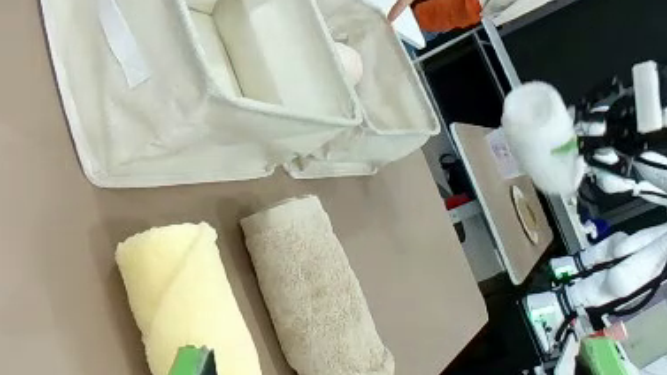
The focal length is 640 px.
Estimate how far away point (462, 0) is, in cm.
312.5
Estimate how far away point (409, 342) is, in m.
0.858
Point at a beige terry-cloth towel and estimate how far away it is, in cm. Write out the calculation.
Position in the image: (333, 347)
Edges: (274, 328), (360, 289)
Size in pixels = sqrt((360 - 274)^2 + (328 - 289)^2) = 94 px
Real size: about 8.8 cm
Depth = focal length * real size / size in pixels = 640 * 8.8 / 94 = 59.9 cm
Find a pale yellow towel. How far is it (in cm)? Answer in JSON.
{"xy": [181, 294], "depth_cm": 41.7}
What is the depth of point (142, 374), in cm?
42.8
